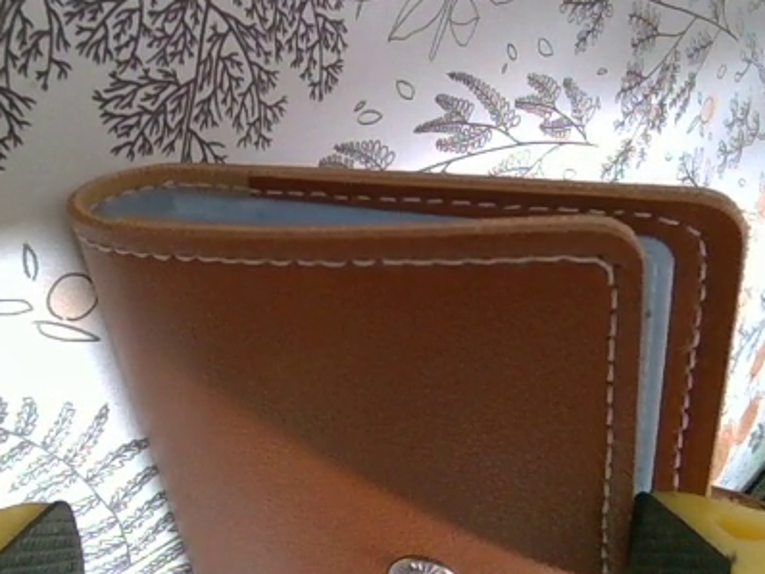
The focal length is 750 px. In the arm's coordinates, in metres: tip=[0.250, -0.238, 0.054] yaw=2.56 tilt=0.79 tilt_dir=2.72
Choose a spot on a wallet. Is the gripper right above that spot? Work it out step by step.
Wallet: at (412, 388)
Spot straight below the gripper: (314, 507)
Error right in the image ≈ 0.003 m
Error up in the image ≈ 0.021 m
Image right, in the arm's axes = (cos(yaw), sin(yaw)) = (cos(2.56), sin(2.56)) = (-0.836, 0.549)
Image up, in the arm's axes = (-sin(yaw), cos(yaw)) = (-0.549, -0.836)
Move = error right × image right + error up × image up = 0.003 × (-0.836, 0.549) + 0.021 × (-0.549, -0.836) = (-0.014, -0.016) m
Goal = tip + move = (0.250, -0.238) + (-0.014, -0.016) = (0.236, -0.254) m
Distance to move = √((-0.014)² + (-0.016)²) = 0.021 m
Lined up (within 0.02 m)? 0.021 ≥ 0.02, so no
